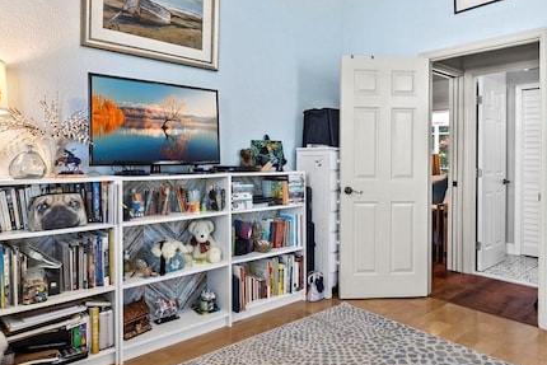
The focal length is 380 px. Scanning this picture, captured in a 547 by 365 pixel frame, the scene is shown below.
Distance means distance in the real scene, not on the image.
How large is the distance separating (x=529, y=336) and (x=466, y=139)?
2.05 m

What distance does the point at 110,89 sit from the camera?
2313mm

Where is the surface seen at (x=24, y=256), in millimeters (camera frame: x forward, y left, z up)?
(1826, 1279, -380)

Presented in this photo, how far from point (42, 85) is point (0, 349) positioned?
1449mm

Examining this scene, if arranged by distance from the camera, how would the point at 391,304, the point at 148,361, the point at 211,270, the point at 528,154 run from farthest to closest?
1. the point at 528,154
2. the point at 391,304
3. the point at 211,270
4. the point at 148,361

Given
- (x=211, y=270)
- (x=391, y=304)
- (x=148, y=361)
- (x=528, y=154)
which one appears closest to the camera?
(x=148, y=361)

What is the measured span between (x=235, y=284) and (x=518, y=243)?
155 inches

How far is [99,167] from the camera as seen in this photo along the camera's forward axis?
2331 millimetres

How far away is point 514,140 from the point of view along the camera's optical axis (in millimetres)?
5001

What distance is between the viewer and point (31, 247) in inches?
76.5

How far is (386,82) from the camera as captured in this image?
3.45m

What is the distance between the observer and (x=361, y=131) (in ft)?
11.3

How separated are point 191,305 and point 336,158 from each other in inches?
67.8

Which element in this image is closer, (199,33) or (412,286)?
(199,33)

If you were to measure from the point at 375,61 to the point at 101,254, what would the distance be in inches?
106

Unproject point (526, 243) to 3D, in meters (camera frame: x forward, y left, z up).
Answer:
(5.08, -2.97, -0.73)

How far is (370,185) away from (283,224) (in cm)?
86

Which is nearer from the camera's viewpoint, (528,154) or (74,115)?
(74,115)

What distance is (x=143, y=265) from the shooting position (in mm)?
2389

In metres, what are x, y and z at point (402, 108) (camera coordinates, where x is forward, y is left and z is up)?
(3.49, -1.08, 0.64)

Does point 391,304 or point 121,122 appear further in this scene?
point 391,304

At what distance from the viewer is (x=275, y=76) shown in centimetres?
346

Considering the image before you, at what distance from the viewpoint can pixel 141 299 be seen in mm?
2478
